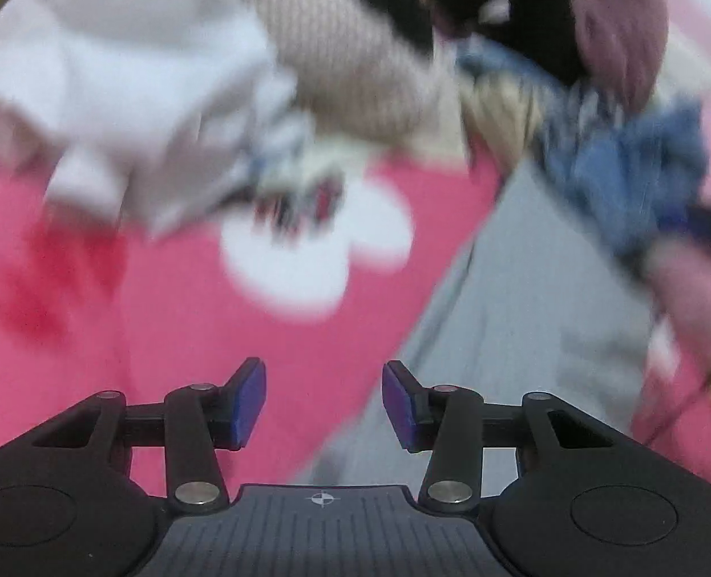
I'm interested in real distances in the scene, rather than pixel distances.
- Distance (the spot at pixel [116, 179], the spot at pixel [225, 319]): 4.7 inches
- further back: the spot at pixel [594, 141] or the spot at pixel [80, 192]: The spot at pixel [594, 141]
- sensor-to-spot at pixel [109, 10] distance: 9.2 inches
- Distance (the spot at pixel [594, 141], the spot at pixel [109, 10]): 22.1 inches
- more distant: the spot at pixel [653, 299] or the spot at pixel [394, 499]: The spot at pixel [653, 299]
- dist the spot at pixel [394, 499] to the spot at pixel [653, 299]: 23.2 inches
